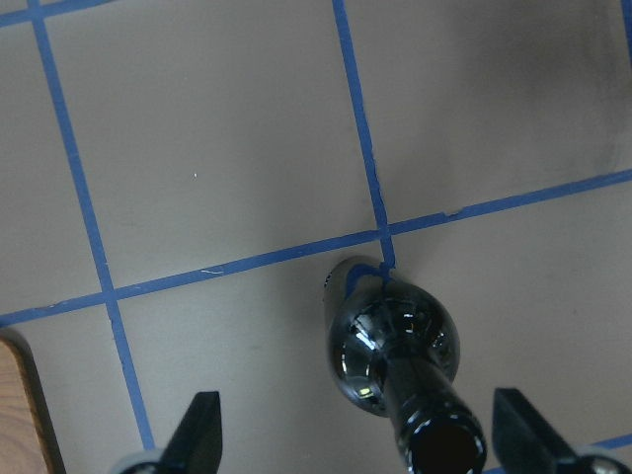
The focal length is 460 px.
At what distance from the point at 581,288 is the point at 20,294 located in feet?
1.612

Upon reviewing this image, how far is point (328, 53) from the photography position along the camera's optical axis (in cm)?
38.5

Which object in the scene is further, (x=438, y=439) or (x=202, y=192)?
(x=202, y=192)

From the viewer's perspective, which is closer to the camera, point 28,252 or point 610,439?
point 28,252

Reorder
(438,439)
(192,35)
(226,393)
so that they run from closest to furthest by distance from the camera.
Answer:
(438,439)
(192,35)
(226,393)

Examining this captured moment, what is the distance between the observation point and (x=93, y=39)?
0.377 meters

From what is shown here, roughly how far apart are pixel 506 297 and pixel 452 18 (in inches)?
9.66

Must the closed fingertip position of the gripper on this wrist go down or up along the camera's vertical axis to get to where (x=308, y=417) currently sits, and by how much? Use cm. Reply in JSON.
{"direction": "down", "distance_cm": 10.2}

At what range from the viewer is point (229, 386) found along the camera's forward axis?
0.405 meters

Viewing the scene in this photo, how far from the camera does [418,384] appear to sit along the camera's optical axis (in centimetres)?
18.1

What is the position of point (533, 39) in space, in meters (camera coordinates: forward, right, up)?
(0.390, 0.183, 0.170)

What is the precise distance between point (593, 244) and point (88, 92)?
45.5 cm

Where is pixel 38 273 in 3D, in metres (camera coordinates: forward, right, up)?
(0.391, -0.240, -0.029)

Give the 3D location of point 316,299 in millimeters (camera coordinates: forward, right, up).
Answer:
(401, -2, -53)

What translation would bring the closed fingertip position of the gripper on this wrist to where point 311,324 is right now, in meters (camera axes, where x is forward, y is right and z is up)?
(0.242, -0.019, -0.018)

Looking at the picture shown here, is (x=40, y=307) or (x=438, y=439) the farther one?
(x=40, y=307)

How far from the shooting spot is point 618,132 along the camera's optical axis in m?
0.399

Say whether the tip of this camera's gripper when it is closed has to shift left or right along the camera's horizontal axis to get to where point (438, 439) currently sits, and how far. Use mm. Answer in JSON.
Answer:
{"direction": "right", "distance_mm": 29}

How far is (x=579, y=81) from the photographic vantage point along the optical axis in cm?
39.4

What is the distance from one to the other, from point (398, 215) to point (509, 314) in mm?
134

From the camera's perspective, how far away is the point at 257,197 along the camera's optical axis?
1.287 ft

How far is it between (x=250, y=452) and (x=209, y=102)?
0.309 m

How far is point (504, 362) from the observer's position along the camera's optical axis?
1.350 feet

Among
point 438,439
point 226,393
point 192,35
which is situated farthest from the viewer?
point 226,393

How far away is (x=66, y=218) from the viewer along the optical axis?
38.9 centimetres

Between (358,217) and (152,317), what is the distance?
199 mm

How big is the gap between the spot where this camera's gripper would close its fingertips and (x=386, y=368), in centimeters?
5.3
